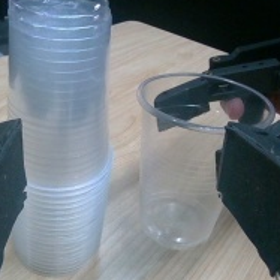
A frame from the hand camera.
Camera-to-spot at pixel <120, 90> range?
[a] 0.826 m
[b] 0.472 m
b
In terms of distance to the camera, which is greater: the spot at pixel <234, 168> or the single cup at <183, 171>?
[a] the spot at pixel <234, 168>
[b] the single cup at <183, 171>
b
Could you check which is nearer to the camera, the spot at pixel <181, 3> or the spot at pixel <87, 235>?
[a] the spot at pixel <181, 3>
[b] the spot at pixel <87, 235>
b
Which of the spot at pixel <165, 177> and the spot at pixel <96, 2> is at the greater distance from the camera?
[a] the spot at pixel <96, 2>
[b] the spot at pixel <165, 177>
b
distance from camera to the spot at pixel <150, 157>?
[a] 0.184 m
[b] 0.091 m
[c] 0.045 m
a
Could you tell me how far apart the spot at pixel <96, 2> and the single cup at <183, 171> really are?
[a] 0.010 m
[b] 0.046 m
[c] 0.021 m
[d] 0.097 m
d
